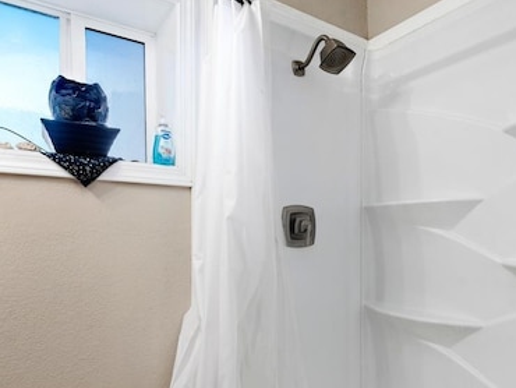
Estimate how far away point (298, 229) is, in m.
1.478
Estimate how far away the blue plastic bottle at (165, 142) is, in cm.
117.0
